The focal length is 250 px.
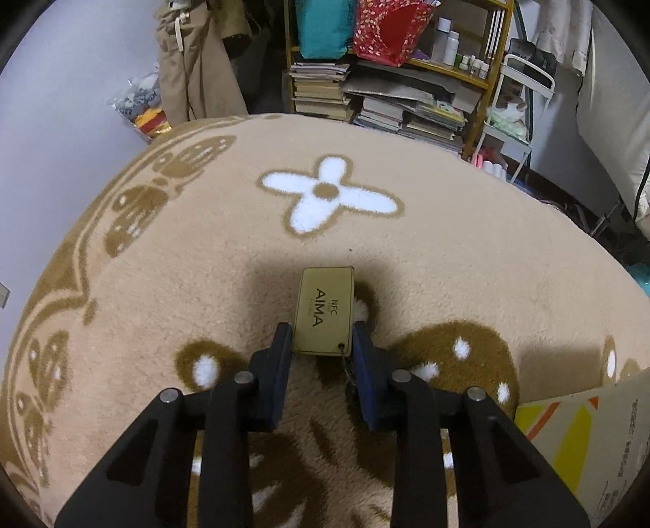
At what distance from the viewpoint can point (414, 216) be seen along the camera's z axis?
0.608ft

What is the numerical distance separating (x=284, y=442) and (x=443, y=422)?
0.282 feet

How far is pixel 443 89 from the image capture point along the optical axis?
2.144 ft

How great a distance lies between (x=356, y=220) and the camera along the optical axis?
0.592ft

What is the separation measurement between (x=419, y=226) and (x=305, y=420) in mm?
154

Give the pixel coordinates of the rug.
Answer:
[466, 250]

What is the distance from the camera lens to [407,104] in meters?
0.711

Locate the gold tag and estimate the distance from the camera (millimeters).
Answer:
[325, 311], 124 millimeters

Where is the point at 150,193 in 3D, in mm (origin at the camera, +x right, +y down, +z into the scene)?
(-187, -79, 220)

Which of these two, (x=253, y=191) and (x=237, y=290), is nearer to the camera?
(x=237, y=290)

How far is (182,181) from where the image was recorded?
0.728ft

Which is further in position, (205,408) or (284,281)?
(284,281)

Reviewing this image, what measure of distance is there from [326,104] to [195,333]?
2.962 feet

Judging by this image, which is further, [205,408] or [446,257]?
[446,257]

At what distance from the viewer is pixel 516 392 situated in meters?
0.113

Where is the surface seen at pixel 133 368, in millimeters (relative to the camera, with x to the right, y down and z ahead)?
(-122, 67, 119)

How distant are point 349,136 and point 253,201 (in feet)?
0.469

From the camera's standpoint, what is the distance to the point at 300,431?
0.111 m

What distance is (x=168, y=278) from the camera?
6.11 inches
